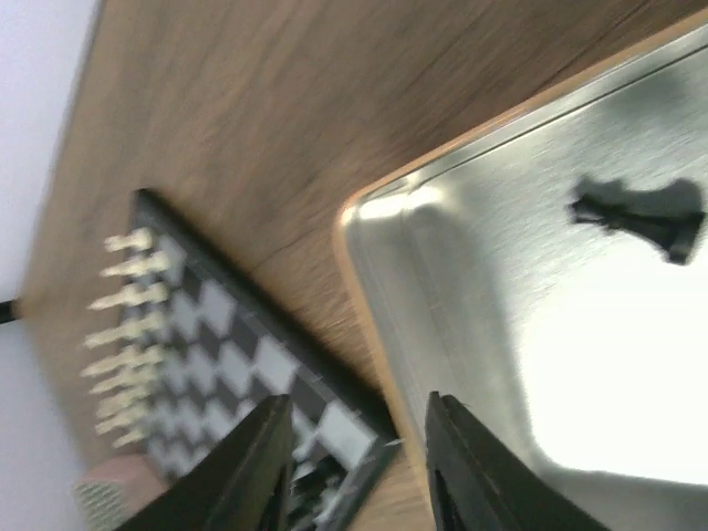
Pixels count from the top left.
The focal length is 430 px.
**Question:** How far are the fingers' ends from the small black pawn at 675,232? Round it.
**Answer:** I estimate 13 cm.

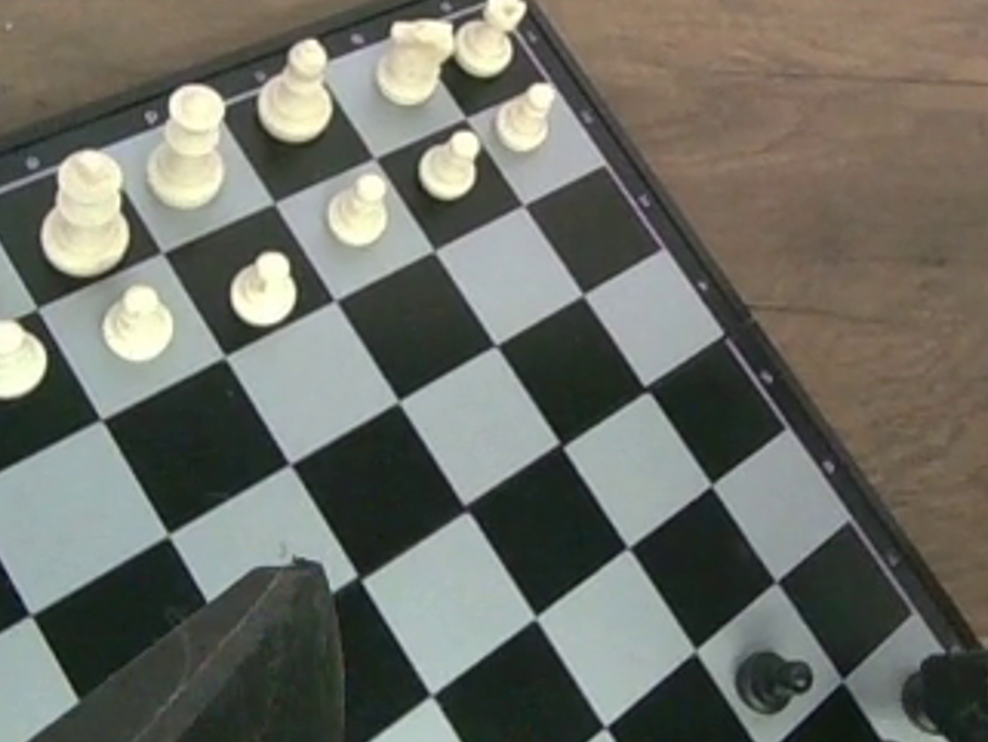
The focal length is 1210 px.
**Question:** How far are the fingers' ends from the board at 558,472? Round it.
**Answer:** I estimate 23 cm.

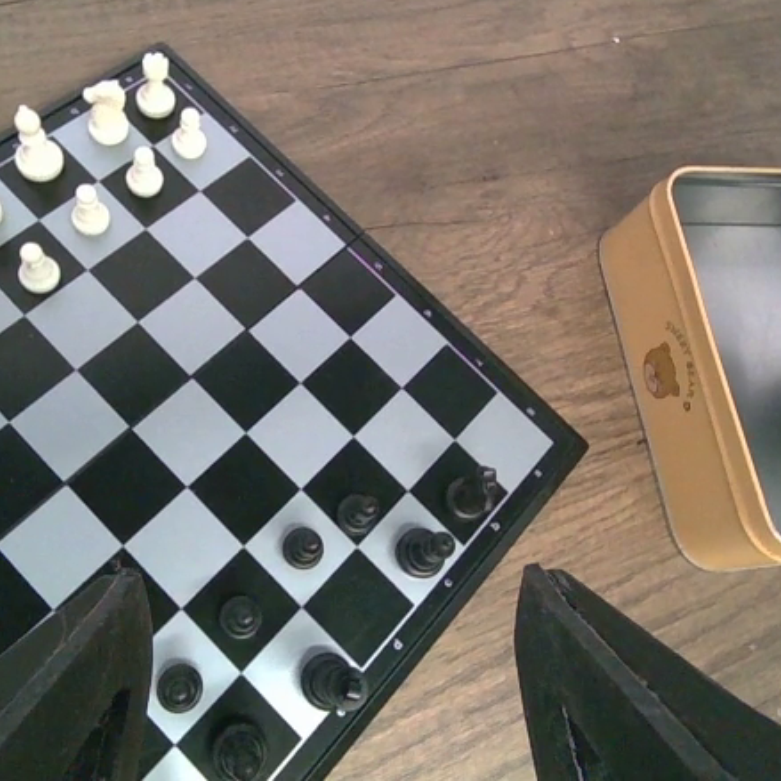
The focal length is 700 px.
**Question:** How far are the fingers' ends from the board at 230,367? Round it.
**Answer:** I estimate 20 cm.

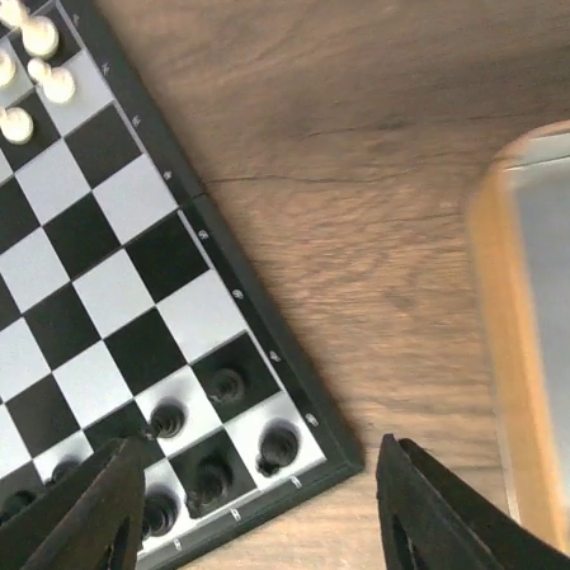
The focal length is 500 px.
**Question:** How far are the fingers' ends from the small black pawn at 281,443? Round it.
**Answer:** I estimate 12 cm.

